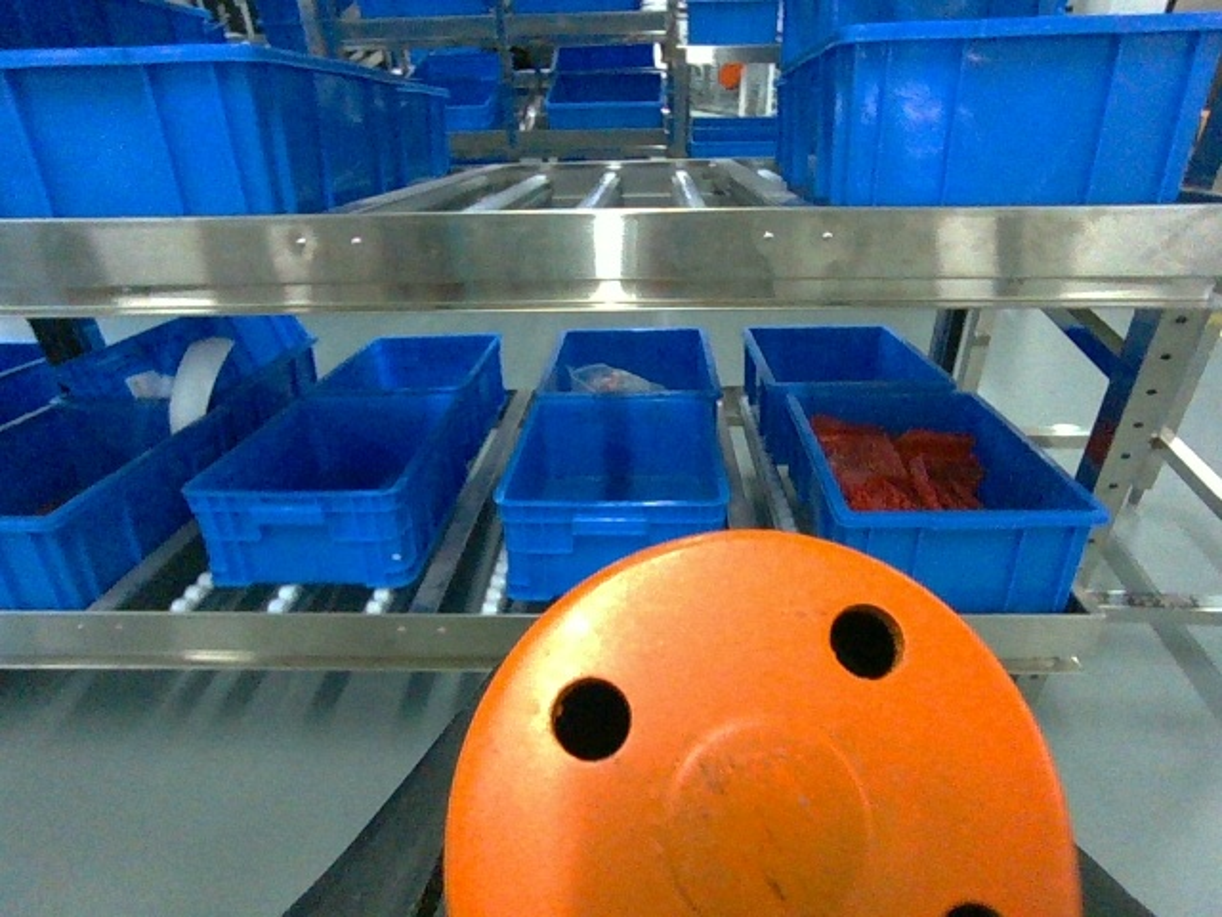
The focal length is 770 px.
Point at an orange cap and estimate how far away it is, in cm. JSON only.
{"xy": [764, 734], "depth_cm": 7.4}
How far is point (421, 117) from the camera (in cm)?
125.0
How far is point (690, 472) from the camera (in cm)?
146.1
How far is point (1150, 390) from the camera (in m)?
0.998
